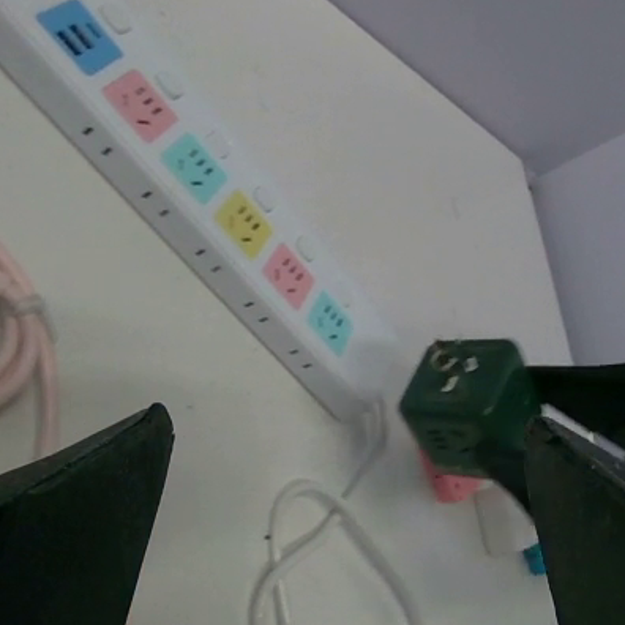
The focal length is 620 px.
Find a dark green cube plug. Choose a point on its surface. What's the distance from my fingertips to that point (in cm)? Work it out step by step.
Where the fingertips would meet: pixel (345, 426), depth ≈ 14.9 cm
Dark green cube plug: pixel (469, 396), depth ≈ 30.9 cm
Forward = object depth - fingertip depth = 30.9 - 14.9 = 16.0 cm
Right of the fingertips ≈ 5.6 cm
Down from the fingertips ≈ 0.4 cm
Total distance = √(forward² + right² + down²) = √(16.0² + 5.6² + 0.4²) = 17.0 cm
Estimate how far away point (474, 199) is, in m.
0.727
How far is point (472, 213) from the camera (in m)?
0.711
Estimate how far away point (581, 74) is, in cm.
75.7
